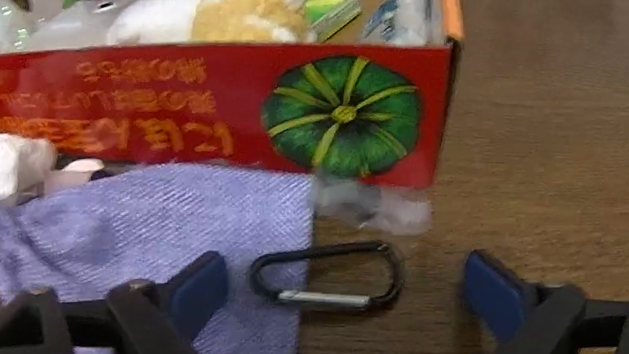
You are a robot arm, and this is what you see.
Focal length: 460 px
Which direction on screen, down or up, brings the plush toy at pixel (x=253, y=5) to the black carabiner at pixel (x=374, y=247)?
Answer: down
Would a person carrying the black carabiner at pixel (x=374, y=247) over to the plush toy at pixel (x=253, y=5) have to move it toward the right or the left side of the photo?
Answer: left
